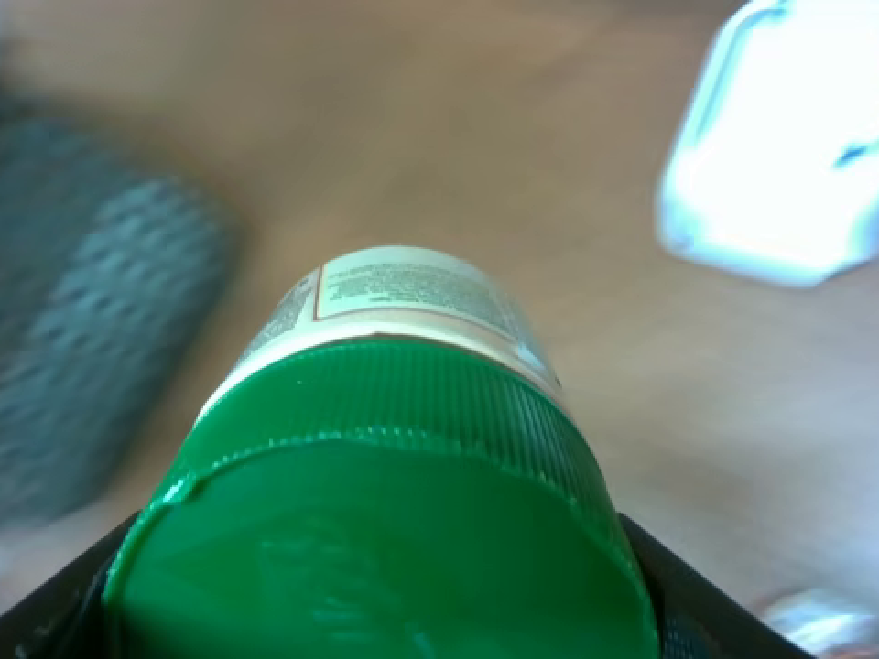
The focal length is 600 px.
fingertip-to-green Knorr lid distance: 38 millimetres
